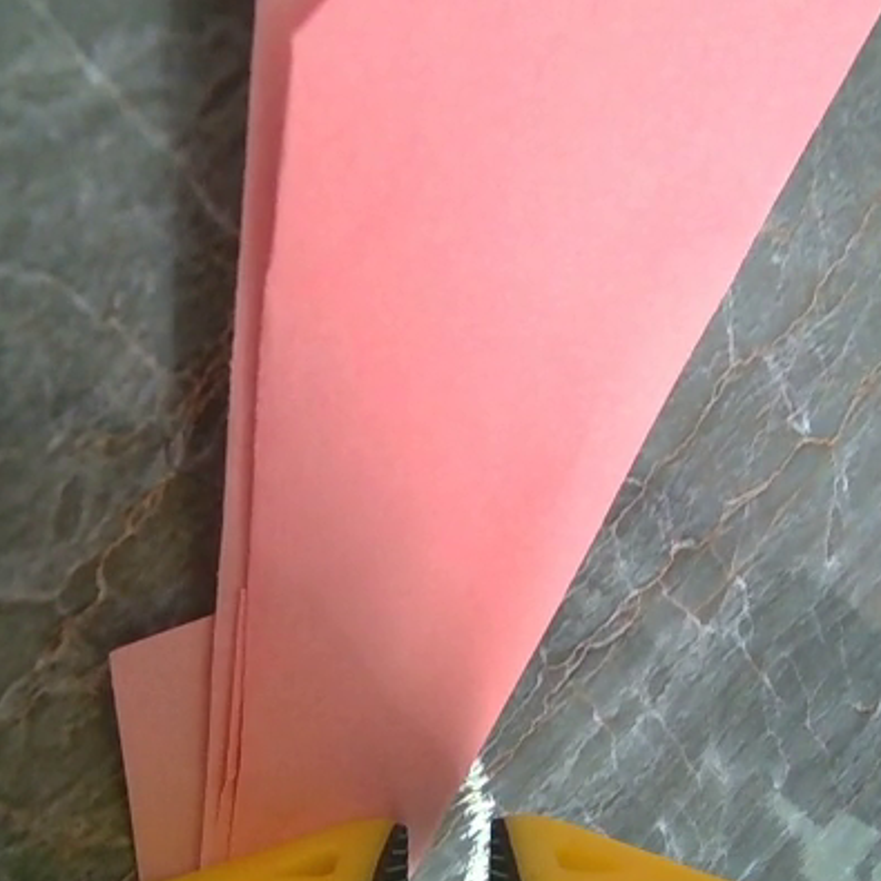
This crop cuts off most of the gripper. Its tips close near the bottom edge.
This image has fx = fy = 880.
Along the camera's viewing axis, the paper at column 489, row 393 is 7.5 cm out.
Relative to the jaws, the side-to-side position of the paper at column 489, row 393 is 0.4 cm right.
